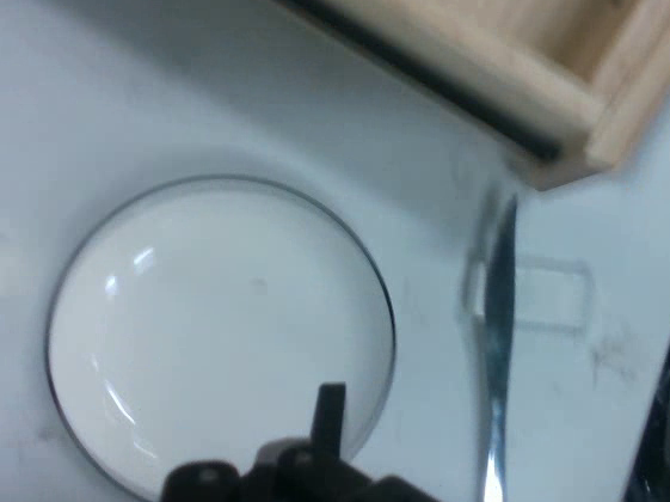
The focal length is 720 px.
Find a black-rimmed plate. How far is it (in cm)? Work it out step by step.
Location: (179, 336)
Edges: (46, 370), (386, 288)
Span in pixels = sqrt((386 - 46)^2 + (370 - 288)^2) = 350 px
Physical span: about 18.4 cm
Distance = focal length * physical span / span in pixels = 720 * 18.4 / 350 = 37.9 cm
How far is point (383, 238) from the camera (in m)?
0.41
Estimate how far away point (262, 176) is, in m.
0.40
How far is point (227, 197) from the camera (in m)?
0.40
